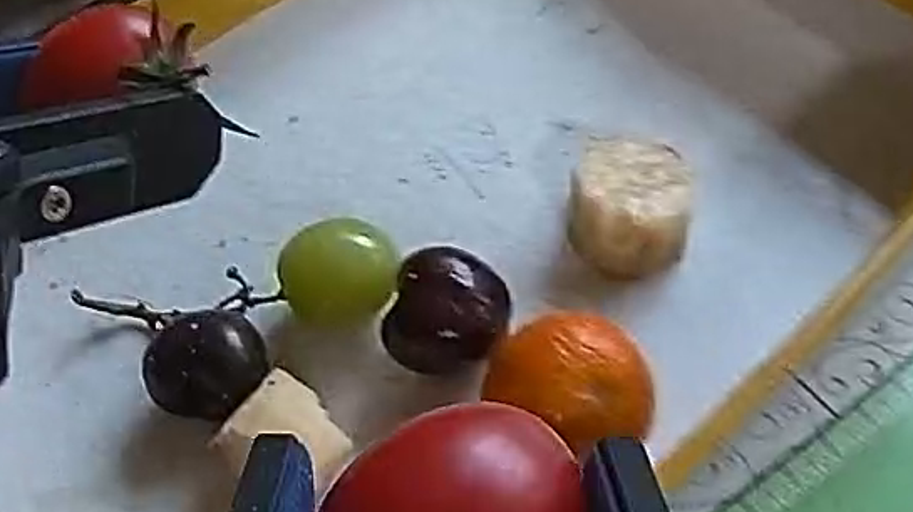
- required jaw opening for the green grape at (x=339, y=268): 2.7 cm.
- the green grape at (x=339, y=268) z-depth: 23.2 cm.
- the orange at (x=572, y=365) depth value: 19.7 cm.
